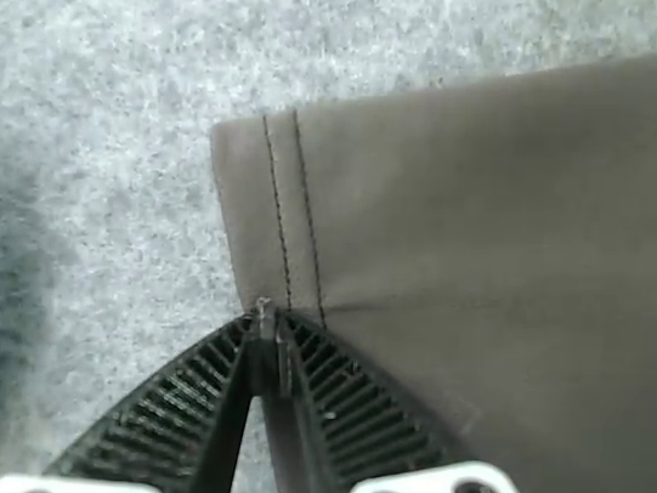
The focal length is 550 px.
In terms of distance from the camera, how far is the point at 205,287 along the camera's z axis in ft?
0.411

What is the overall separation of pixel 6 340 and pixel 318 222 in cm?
7.6

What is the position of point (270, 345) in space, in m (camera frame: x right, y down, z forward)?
(-0.012, 0.021, 0.115)

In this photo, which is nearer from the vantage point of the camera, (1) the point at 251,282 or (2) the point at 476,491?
(2) the point at 476,491

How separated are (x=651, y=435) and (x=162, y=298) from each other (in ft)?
0.368

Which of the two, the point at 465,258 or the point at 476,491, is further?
the point at 465,258

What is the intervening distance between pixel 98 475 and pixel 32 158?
0.078 meters

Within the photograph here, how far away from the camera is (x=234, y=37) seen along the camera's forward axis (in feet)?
0.411

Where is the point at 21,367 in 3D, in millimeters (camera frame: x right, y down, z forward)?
(-70, 28, 124)

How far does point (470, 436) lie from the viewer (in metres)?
0.126

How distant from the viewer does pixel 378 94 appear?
126 millimetres

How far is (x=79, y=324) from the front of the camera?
0.408 feet

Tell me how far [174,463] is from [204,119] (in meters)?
0.075

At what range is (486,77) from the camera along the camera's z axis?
0.127 meters

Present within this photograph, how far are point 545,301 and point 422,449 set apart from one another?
5.5 cm

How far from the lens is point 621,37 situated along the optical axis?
0.128 metres

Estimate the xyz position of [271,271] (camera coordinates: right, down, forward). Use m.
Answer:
(-0.013, 0.006, 0.123)

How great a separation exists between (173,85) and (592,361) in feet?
0.367

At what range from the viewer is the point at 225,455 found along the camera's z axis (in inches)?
3.82

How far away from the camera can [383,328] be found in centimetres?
12.5

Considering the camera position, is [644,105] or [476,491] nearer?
[476,491]
